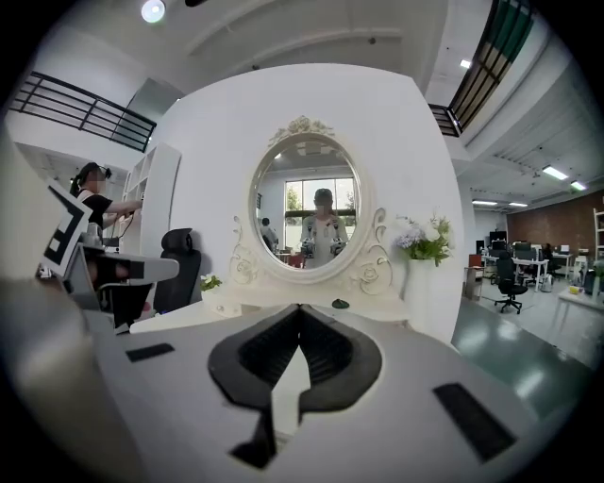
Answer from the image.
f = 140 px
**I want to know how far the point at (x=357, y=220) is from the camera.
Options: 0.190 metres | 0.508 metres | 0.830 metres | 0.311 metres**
0.508 metres

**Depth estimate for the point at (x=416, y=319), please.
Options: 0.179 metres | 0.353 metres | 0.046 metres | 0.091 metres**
0.353 metres

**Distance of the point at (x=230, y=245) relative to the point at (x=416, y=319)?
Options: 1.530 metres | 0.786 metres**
0.786 metres

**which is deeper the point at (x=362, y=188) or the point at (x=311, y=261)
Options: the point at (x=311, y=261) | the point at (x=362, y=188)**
the point at (x=311, y=261)

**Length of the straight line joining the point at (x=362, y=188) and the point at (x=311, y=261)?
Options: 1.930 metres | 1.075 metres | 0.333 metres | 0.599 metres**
0.333 metres

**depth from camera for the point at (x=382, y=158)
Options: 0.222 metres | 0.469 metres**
0.469 metres

